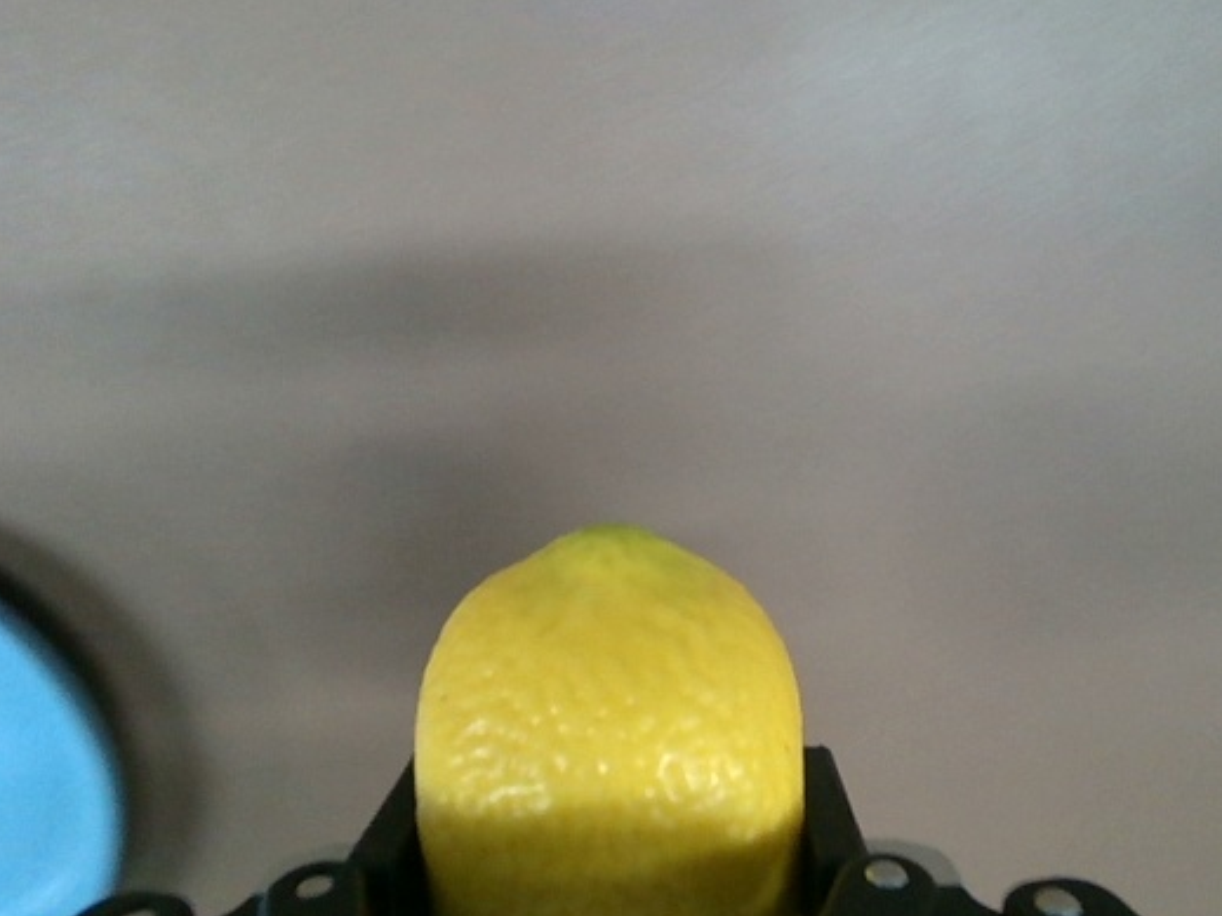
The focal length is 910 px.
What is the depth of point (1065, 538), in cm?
29.4
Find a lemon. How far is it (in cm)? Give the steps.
Position in the image: (613, 728)
Edges: (415, 768), (801, 768)
Apparent span = 801 − 415 = 386 px
Physical span ≈ 5.5 cm
Depth = focal length × physical span ÷ apparent span = 910 × 5.5 ÷ 386 = 13.0 cm
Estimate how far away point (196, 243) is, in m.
0.275
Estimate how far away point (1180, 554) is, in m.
0.295
